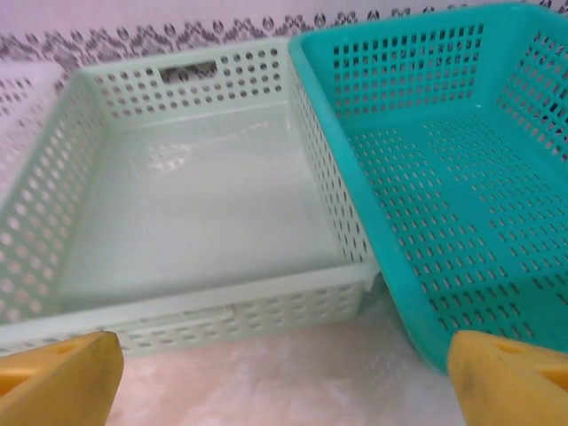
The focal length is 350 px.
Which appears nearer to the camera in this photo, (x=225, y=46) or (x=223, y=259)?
(x=223, y=259)

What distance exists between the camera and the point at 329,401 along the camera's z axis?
0.220 meters

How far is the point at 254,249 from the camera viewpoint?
0.301m

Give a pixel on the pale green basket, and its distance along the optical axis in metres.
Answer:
(203, 298), 0.183 metres

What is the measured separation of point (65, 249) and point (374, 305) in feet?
0.874

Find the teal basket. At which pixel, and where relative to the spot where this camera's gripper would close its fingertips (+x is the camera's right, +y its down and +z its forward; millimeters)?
(390, 257), offset (49, -16, 70)

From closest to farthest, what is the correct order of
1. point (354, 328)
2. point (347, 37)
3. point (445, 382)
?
point (445, 382)
point (354, 328)
point (347, 37)

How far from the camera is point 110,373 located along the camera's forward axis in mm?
90

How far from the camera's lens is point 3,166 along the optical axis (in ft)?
1.050

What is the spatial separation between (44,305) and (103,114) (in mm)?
271

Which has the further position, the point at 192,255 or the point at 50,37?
the point at 50,37

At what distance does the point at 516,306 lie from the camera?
0.807 ft

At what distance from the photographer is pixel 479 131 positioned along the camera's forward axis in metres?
0.382

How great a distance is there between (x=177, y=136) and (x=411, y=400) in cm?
36.7

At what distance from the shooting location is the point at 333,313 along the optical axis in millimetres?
238

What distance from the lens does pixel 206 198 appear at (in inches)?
13.75

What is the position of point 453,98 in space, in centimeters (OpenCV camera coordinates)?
(19.8, -13.9, 40.7)

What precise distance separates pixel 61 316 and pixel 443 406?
0.227 metres

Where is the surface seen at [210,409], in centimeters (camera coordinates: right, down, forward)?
(-4.7, 12.4, 22.2)
